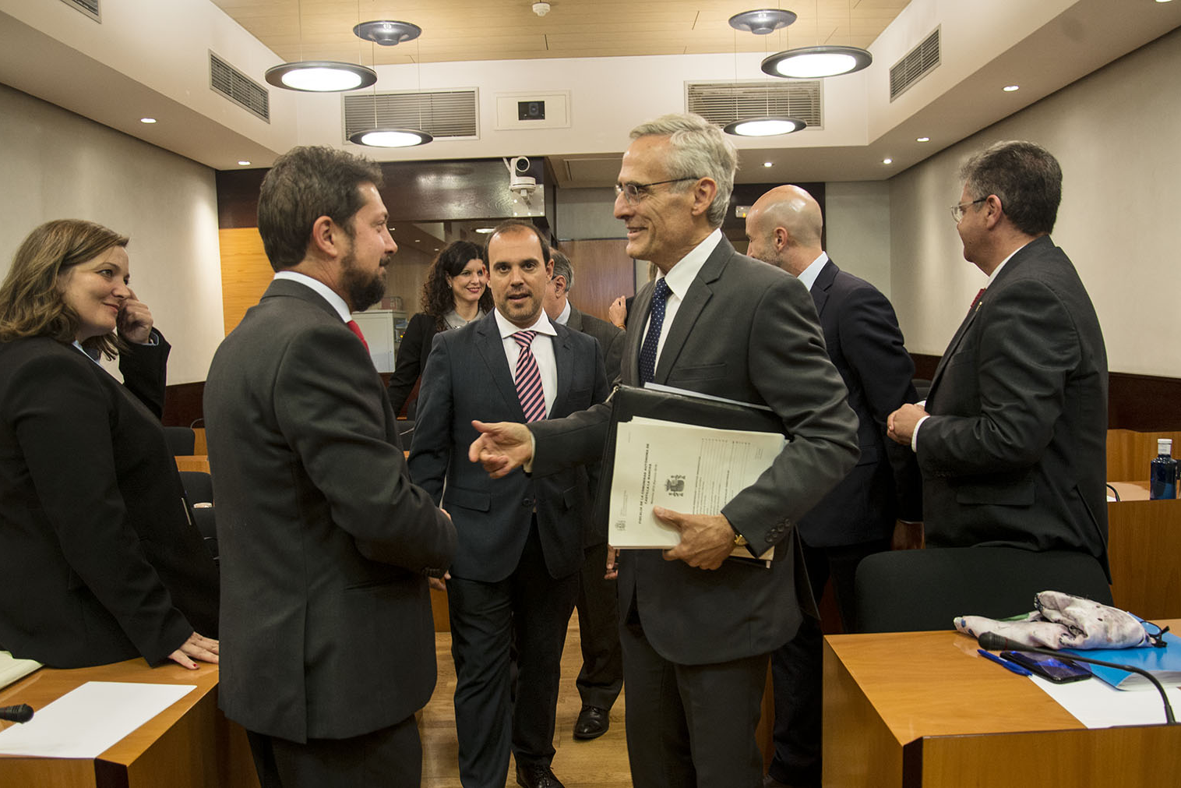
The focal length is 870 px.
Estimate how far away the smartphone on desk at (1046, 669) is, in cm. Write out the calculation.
Edges: (1000, 653), (1092, 676)
Real size parallel to the image plane ≈ 17.2 cm
Apparent size = √((1092 − 1000)² + (676 − 653)²) = 95 px
Depth = focal length × real size ÷ apparent size = 870 × 17.2 ÷ 95 = 157.5 cm
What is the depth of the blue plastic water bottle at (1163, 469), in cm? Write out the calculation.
Edges: (1163, 437), (1163, 499)
Real size parallel to the image plane ≈ 23.1 cm
Apparent size = 499 − 437 = 62 px
Depth = focal length × real size ÷ apparent size = 870 × 23.1 ÷ 62 = 324.1 cm
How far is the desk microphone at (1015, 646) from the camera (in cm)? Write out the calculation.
Edges: (978, 634), (1173, 712)
Real size parallel to the image plane ≈ 40.7 cm
Apparent size = √((1173 − 978)² + (712 − 634)²) = 210 px
Depth = focal length × real size ÷ apparent size = 870 × 40.7 ÷ 210 = 168.6 cm
